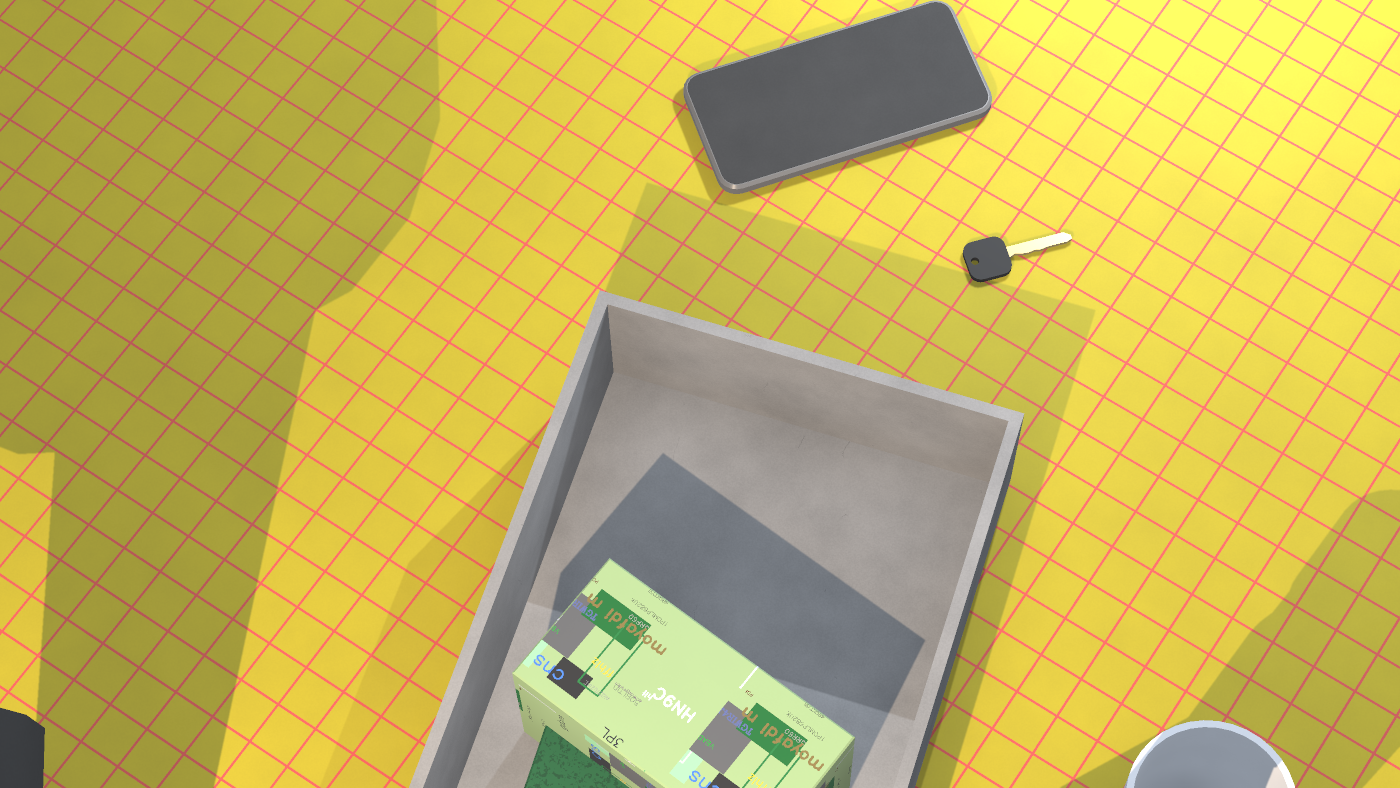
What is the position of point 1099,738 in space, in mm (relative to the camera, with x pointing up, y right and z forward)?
(-155, 180, 1349)

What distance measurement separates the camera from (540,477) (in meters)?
1.324

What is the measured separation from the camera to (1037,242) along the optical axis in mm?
1452

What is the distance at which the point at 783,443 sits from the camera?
1409mm

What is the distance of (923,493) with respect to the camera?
1.397m

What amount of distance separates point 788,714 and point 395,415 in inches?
10.56

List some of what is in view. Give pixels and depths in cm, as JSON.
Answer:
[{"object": "phone", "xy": [836, 96], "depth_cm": 148.1}]

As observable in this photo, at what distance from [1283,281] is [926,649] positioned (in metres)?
0.259

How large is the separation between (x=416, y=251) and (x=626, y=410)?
5.31 inches

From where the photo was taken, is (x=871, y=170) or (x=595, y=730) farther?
(x=871, y=170)

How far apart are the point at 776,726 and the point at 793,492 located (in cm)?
16.3

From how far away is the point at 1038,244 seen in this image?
145.1 cm

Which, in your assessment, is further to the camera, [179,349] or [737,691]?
[179,349]

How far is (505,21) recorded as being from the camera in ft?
4.958

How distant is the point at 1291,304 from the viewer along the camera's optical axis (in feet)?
4.722

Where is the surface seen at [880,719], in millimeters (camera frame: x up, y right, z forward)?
(-147, 81, 1351)

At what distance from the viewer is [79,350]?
1437 mm

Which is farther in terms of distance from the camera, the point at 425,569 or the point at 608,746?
the point at 425,569
